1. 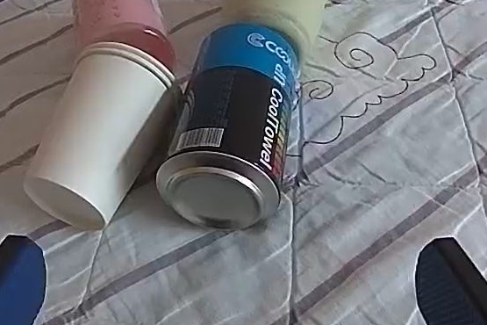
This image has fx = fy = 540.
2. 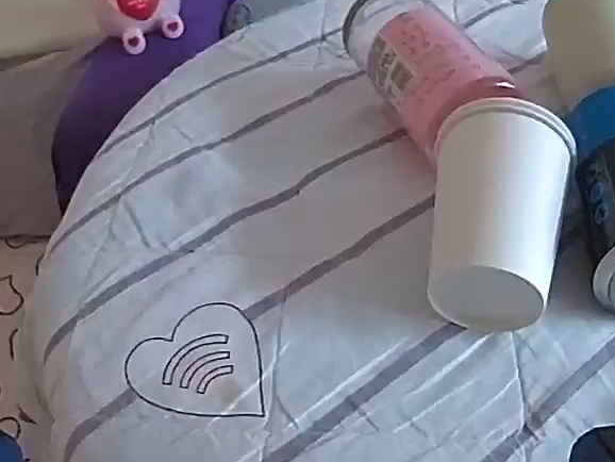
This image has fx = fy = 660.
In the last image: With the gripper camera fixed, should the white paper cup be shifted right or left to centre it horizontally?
Left
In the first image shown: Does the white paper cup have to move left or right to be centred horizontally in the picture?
Right
